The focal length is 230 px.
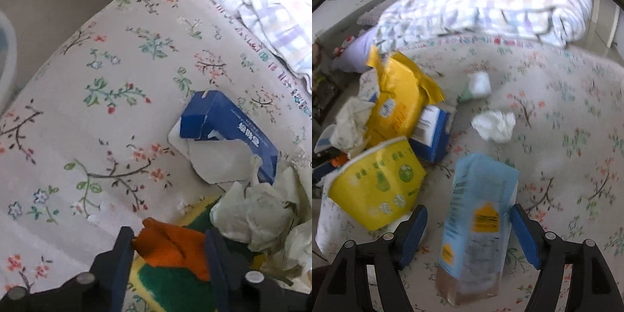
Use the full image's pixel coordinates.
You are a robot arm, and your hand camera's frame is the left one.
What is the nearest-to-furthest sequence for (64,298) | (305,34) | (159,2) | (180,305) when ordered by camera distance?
(64,298) < (180,305) < (159,2) < (305,34)

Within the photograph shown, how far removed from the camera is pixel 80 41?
0.184m

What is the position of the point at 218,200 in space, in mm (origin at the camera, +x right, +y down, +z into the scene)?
(44, 31, 158)

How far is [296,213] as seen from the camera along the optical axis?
0.390 feet

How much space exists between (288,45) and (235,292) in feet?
1.179

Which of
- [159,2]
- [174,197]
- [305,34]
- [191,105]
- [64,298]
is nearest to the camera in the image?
[64,298]

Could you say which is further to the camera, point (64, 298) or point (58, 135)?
point (58, 135)

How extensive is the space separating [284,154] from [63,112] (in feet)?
0.835

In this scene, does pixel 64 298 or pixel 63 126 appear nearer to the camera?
pixel 64 298

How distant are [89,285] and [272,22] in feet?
1.267

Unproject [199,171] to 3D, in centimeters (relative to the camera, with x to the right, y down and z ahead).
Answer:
(3.6, 1.3, 18.9)

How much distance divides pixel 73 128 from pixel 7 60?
9.0 cm

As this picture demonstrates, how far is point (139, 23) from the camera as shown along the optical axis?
8.59 inches

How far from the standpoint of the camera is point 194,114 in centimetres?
18.5

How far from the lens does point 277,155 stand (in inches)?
8.47

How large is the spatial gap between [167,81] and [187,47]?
2.56 inches

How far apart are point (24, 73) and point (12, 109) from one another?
1.368ft

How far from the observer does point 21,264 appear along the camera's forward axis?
10.9 centimetres

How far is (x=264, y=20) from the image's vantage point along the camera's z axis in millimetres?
286

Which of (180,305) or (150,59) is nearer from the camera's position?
(180,305)

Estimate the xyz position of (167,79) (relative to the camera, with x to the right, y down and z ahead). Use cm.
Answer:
(0.9, -7.1, 20.7)

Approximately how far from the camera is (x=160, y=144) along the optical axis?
7.10 inches

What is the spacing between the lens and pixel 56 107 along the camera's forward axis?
5.92 inches
